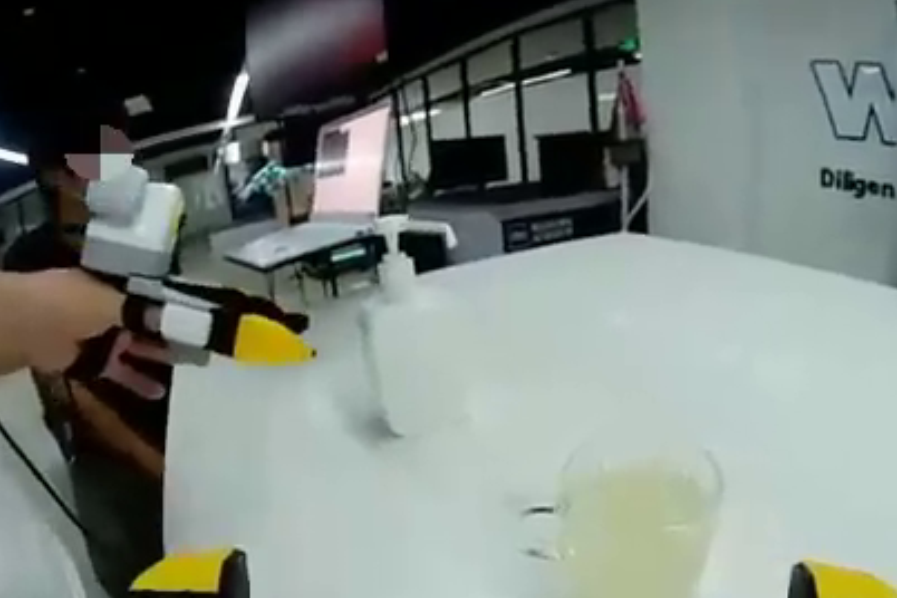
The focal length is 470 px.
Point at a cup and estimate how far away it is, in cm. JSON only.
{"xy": [632, 518], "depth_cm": 21.6}
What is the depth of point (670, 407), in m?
0.444
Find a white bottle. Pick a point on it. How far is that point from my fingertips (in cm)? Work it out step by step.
Where the fingertips would meet: pixel (541, 537), depth ≈ 12.8 cm
White bottle: pixel (416, 351), depth ≈ 40.7 cm
Ahead = object depth − fingertip depth = 40.7 − 12.8 = 27.9 cm
Right of the fingertips ≈ -8.6 cm
Down from the fingertips ≈ -5.0 cm
Distance = √(ahead² + right² + down²) = √(27.9² + (-8.6)² + (-5.0)²) = 29.6 cm
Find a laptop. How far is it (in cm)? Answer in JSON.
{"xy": [351, 150], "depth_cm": 94.2}
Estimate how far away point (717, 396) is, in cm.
45.3
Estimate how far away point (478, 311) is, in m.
0.782
